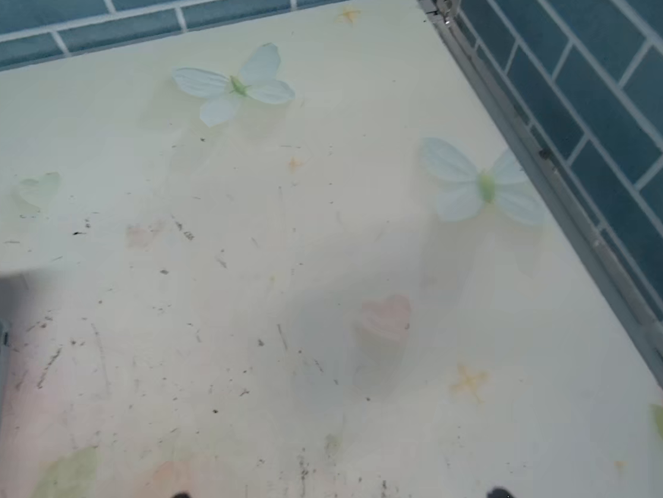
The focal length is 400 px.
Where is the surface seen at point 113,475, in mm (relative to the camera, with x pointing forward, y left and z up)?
(229, 130, -126)

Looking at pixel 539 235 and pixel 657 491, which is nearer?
pixel 657 491

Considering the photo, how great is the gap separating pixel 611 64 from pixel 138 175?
1.278 ft

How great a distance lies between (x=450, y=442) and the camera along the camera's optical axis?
0.243 m

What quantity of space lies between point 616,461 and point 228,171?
0.335 metres

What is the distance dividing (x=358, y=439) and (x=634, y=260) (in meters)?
0.276

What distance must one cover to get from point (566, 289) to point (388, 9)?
32.7 cm

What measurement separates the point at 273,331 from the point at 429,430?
0.387 feet

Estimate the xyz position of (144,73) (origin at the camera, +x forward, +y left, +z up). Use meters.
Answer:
(0.397, 0.181, 0.156)

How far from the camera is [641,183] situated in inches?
12.69

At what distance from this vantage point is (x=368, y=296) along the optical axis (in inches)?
11.38

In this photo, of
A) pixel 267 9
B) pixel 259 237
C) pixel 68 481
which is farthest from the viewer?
pixel 267 9

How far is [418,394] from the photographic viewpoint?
0.256 m

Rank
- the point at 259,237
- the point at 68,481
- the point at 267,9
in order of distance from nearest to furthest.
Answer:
the point at 68,481 → the point at 259,237 → the point at 267,9

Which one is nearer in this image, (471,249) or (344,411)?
(344,411)

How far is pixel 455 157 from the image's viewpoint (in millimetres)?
355

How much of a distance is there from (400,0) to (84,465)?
487 millimetres

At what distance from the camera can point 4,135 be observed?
0.357 m

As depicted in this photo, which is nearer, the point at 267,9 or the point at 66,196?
the point at 66,196

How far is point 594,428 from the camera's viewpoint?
250 millimetres

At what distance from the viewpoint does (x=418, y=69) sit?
407 mm

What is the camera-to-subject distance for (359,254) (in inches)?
12.00

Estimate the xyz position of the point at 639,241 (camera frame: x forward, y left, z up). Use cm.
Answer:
(33.2, -25.3, 0.5)
